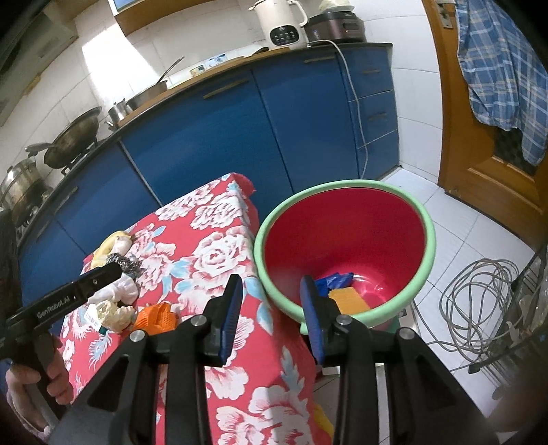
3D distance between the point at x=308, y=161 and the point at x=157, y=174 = 22 in
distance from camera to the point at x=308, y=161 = 32 in
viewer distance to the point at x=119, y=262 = 12 in
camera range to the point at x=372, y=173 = 40 in
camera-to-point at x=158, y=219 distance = 17 in
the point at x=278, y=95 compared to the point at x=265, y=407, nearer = the point at x=265, y=407
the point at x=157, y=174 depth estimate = 23 in
